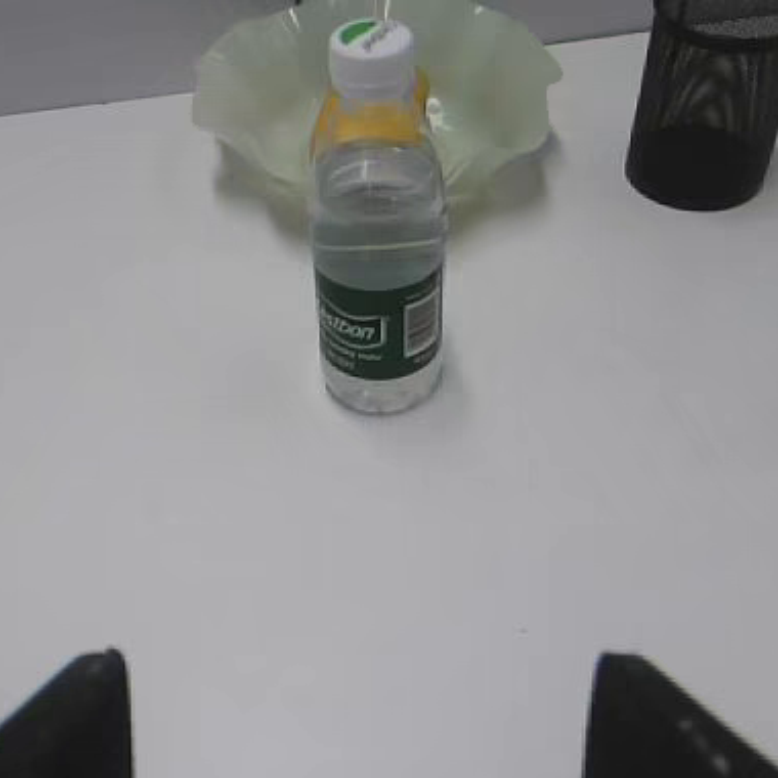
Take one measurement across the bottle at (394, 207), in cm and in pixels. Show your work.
Actual size ~ 5.6 cm
Edge pixels: (310, 207), (447, 207)
Size in pixels = 447 - 310 = 137 px
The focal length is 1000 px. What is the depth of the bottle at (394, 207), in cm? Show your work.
Depth = focal length * actual size / size in pixels = 1000 * 5.6 / 137 = 40.9 cm
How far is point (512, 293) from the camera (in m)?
0.535
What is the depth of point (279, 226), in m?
0.584
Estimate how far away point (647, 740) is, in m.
0.097
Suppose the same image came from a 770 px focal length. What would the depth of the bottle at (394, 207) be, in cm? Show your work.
Depth = focal length * actual size / size in pixels = 770 * 5.6 / 137 = 31.5 cm
